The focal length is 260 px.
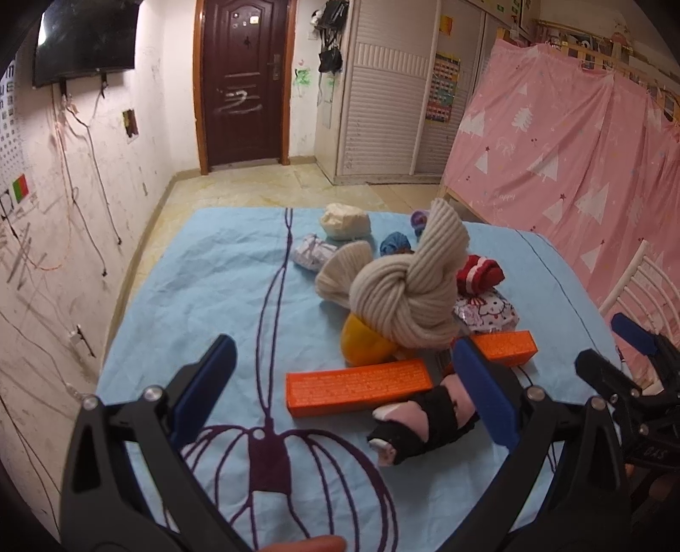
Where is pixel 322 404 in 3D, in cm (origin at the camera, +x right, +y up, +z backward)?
(-1.2, -7.9, -13.6)

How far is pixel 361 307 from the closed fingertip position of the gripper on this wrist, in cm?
3.8

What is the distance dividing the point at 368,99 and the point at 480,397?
7.005 feet

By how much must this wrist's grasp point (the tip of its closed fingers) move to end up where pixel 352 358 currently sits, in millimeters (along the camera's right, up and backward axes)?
(6, -27, -40)

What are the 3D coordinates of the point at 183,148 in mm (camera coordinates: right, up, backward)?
(-1530, 1135, -1959)

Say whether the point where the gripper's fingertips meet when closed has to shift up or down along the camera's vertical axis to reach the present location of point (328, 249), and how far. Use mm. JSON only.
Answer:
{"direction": "up", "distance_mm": 53}

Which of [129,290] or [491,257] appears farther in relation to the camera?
[129,290]

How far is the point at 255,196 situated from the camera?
1.904 m

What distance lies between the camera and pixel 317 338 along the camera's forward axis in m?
0.197

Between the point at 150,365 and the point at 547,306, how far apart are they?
1.344 feet

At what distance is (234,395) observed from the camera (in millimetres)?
150

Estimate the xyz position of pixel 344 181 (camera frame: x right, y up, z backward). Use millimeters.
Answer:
(6, 744, -2171)

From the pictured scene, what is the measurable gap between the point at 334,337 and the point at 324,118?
7.587 feet

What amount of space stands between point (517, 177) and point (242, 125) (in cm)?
230.4

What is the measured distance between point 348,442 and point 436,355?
98mm

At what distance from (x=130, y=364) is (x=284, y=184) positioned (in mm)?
2143

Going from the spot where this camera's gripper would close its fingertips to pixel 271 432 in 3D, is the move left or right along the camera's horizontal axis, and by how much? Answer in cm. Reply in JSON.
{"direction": "left", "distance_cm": 4.5}

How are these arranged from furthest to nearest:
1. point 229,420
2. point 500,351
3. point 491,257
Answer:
point 491,257 > point 500,351 > point 229,420

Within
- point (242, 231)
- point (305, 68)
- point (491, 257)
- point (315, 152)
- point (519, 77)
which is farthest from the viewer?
point (315, 152)

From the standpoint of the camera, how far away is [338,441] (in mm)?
137

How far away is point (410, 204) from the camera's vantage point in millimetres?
2045

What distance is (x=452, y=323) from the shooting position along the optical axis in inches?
6.89

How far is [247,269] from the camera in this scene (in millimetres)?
244

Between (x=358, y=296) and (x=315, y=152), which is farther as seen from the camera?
(x=315, y=152)

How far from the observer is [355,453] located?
132 mm

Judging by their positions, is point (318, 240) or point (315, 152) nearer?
point (318, 240)

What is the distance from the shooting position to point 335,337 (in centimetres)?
19.9
